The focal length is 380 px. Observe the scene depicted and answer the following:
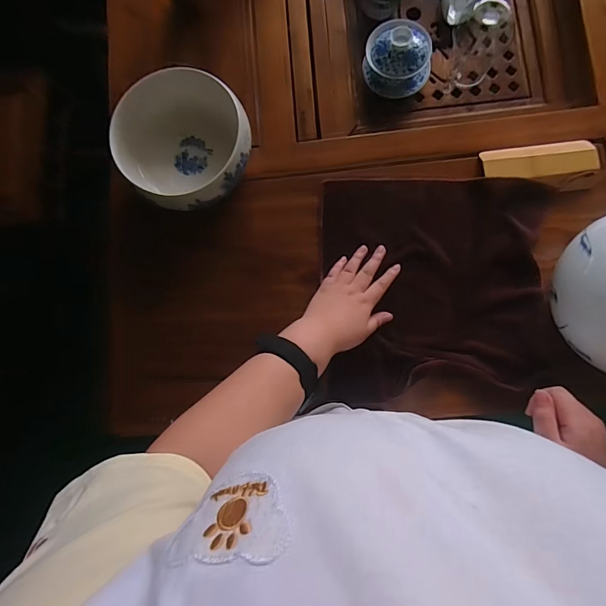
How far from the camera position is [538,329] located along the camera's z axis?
19.95 inches

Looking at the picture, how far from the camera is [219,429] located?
1.097ft

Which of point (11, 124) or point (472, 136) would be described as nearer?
point (472, 136)

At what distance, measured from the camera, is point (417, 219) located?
0.542 m

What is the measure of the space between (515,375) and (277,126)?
49.6cm

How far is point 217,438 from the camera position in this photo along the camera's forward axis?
1.073ft

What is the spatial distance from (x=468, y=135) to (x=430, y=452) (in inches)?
19.26

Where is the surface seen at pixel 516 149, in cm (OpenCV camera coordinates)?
(30.3, -21.7, 53.6)

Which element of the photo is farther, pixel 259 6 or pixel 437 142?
pixel 259 6

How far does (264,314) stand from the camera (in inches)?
20.93

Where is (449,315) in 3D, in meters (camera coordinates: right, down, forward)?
(0.205, 0.017, 0.531)

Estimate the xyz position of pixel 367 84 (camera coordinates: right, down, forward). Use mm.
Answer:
(103, -349, 604)

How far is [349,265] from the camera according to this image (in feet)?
1.723

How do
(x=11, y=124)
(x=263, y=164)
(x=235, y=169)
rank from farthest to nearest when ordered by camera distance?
(x=11, y=124) > (x=263, y=164) > (x=235, y=169)

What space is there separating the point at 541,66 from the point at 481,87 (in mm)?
100

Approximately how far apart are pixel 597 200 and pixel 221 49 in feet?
1.949

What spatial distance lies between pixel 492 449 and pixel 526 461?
0.053ft

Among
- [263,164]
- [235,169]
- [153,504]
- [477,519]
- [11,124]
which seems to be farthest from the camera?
[11,124]

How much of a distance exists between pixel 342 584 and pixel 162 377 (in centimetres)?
47.8

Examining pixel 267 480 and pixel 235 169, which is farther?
pixel 235 169

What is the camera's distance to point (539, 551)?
0.157 m

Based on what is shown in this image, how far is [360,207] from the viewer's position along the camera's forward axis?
554 millimetres

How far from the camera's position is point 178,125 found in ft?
1.865
